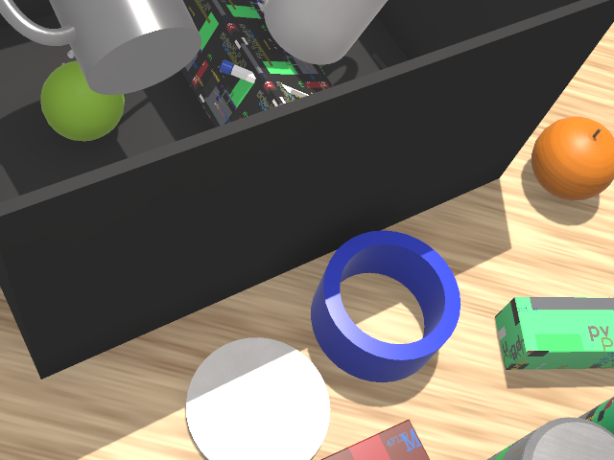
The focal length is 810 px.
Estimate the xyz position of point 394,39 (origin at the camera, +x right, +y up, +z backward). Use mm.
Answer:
(80, 174, -742)

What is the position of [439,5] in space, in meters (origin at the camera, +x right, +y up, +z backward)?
(0.109, 0.184, -0.666)

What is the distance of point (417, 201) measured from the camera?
2.076ft

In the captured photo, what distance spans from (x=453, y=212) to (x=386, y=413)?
18.3 cm

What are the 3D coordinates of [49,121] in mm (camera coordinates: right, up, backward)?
(-190, 80, -599)

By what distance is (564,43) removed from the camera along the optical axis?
516mm

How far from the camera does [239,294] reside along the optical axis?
597 millimetres

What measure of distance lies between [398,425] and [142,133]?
0.314 metres

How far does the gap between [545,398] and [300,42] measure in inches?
12.63

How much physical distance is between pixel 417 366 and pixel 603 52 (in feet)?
1.329

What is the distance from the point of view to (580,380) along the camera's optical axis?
24.20 inches

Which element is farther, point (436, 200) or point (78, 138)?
point (436, 200)

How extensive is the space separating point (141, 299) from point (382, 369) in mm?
171

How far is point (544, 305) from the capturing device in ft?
1.950

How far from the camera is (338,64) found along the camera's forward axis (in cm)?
71.6

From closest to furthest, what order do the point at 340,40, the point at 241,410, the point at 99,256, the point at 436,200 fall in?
the point at 99,256 < the point at 241,410 < the point at 340,40 < the point at 436,200

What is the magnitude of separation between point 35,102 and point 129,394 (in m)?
0.250

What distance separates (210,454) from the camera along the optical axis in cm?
53.4

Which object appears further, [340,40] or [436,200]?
[436,200]

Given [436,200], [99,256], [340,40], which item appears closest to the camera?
[99,256]

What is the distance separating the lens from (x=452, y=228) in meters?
0.659

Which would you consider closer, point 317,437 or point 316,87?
point 317,437

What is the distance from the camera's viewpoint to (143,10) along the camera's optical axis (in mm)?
471
